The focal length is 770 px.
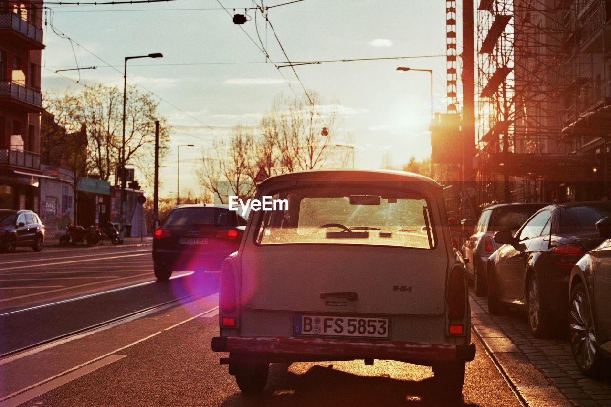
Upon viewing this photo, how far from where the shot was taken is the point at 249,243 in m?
5.20

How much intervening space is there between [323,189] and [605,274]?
210 centimetres

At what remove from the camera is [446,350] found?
484 centimetres

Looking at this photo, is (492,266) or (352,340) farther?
(492,266)

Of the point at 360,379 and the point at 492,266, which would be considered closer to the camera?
the point at 360,379

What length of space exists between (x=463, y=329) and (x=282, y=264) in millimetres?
1246

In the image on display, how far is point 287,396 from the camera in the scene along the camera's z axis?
5.48 metres

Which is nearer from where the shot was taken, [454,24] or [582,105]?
[582,105]

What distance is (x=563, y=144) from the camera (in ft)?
113

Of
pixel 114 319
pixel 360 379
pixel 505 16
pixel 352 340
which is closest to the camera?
pixel 352 340

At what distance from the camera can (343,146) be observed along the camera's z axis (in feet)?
214

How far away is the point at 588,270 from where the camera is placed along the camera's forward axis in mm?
5883

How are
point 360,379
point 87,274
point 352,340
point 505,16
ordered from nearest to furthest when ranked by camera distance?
point 352,340
point 360,379
point 87,274
point 505,16

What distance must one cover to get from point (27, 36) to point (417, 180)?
43.2m

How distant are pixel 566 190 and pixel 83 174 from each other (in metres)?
53.8

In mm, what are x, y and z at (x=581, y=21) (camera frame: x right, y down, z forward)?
(10655, -7029, 29625)

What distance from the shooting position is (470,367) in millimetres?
6695

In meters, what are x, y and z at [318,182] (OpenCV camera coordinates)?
(0.09, -0.14, 5.23)

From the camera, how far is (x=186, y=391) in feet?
18.4

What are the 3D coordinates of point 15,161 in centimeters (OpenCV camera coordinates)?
(-1654, -237, 4366)

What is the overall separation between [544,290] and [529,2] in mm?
35517

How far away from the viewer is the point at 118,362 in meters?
6.69

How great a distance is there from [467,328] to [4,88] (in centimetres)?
4234
